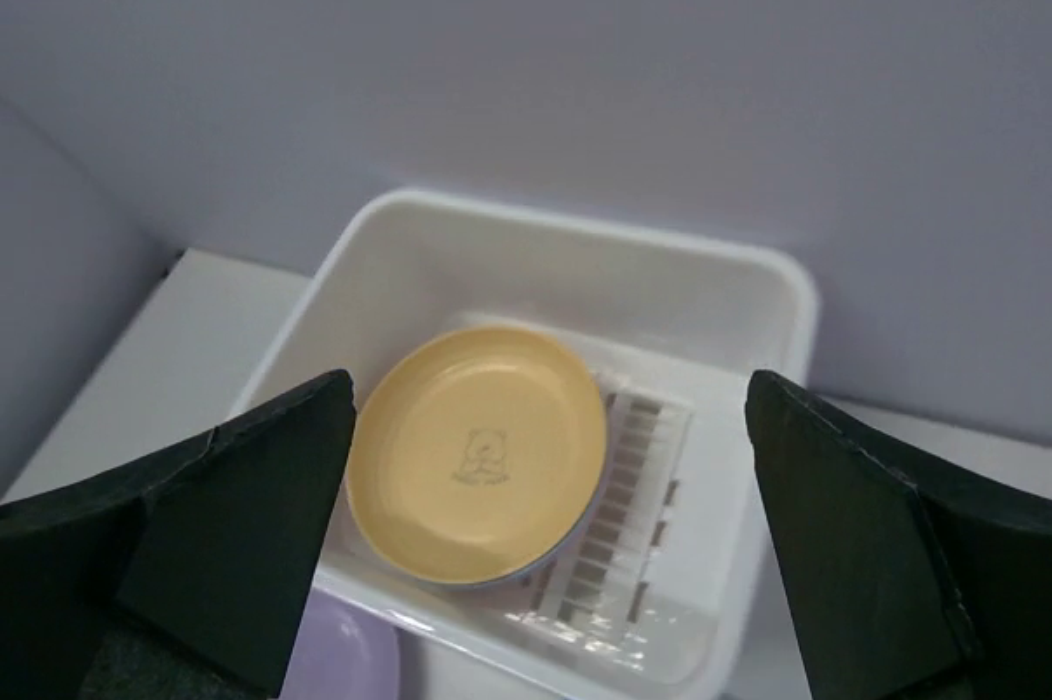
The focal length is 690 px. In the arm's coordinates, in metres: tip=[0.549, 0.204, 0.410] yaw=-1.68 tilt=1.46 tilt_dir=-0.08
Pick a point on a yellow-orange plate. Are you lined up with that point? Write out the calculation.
Yellow-orange plate: pixel (478, 458)
Spot straight below the gripper: (685, 632)
Error right in the image ≈ -0.143 m
Error up in the image ≈ 0.117 m
Image right, in the arm's axes = (cos(yaw), sin(yaw)) = (cos(-1.68), sin(-1.68)) = (-0.109, -0.994)
Image up, in the arm's axes = (-sin(yaw), cos(yaw)) = (0.994, -0.109)
Move = error right × image right + error up × image up = -0.143 × (-0.109, -0.994) + 0.117 × (0.994, -0.109) = (0.132, 0.129) m
Target = tip + move = (0.549, 0.204) + (0.132, 0.129) = (0.681, 0.333) m
Distance to move = √(0.132² + 0.129²) = 0.185 m
Lined up (within 0.02 m)? 0.185 ≥ 0.02, so no
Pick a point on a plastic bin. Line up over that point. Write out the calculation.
Plastic bin: pixel (629, 625)
Spot straight below the gripper: (685, 632)
Error right in the image ≈ -0.038 m
Error up in the image ≈ 0.005 m
Image right, in the arm's axes = (cos(yaw), sin(yaw)) = (cos(-1.68), sin(-1.68)) = (-0.109, -0.994)
Image up, in the arm's axes = (-sin(yaw), cos(yaw)) = (0.994, -0.109)
Move = error right × image right + error up × image up = -0.038 × (-0.109, -0.994) + 0.005 × (0.994, -0.109) = (0.009, 0.037) m
Target = tip + move = (0.549, 0.204) + (0.009, 0.037) = (0.558, 0.241) m
Distance to move = √(0.009² + 0.037²) = 0.038 m
Lined up to begin with (within 0.02 m)? 0.038 ≥ 0.02, so no
